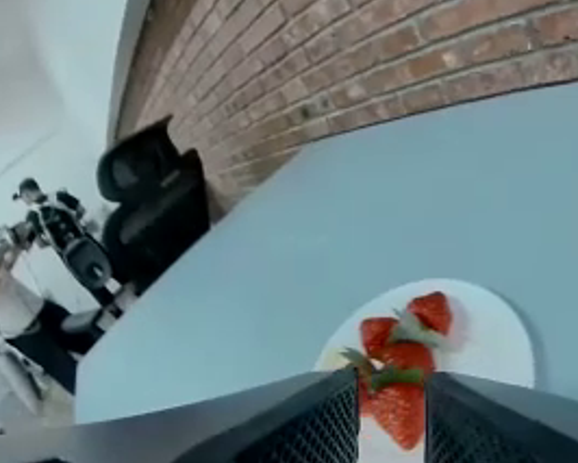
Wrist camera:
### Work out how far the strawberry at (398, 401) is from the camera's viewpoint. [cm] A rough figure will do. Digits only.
16

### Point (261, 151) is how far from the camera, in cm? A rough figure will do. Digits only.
121

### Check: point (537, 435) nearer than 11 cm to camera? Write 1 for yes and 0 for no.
1

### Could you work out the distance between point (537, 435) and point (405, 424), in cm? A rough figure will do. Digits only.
12

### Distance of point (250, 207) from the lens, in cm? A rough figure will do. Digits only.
77

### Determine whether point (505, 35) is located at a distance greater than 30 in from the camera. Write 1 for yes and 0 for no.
0

